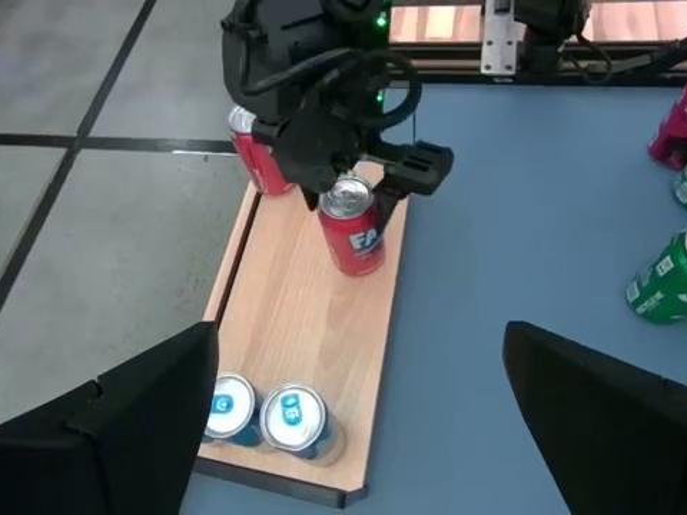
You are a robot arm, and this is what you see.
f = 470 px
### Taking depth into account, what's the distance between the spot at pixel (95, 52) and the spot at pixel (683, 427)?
2.77 meters

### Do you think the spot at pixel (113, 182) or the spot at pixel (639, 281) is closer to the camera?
the spot at pixel (639, 281)

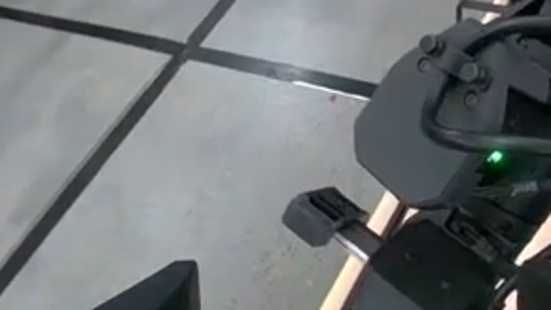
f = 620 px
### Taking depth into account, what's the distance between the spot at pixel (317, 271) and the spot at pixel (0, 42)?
1.88 meters

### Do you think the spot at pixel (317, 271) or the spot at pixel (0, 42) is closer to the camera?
the spot at pixel (317, 271)

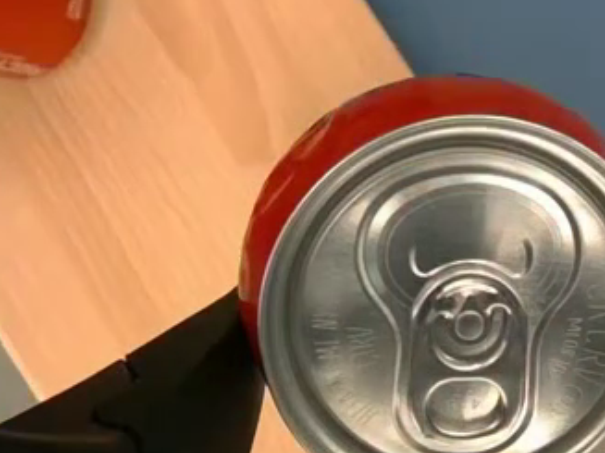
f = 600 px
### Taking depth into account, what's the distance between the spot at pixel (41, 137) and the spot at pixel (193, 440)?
0.21 meters

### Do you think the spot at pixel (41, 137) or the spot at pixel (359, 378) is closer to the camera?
the spot at pixel (359, 378)

